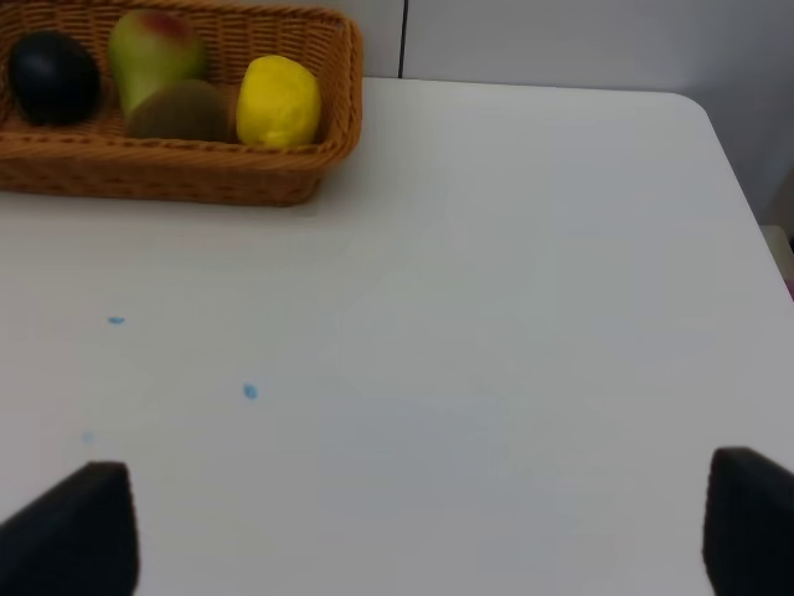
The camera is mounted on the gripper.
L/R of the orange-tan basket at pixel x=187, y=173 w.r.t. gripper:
Left.
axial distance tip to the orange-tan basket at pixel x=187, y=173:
0.399m.
